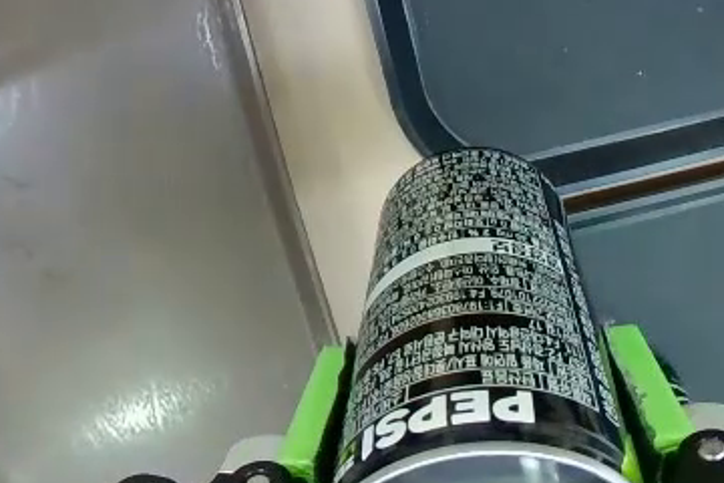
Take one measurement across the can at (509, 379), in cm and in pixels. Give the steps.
Actual size ≈ 4.3 cm
Opposite edges: (351, 384), (610, 376)
Size in pixels = √((610 - 351)² + (384 - 376)²) = 259 px
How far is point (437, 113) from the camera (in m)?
0.312
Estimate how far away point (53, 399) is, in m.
0.358
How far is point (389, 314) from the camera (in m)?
0.128
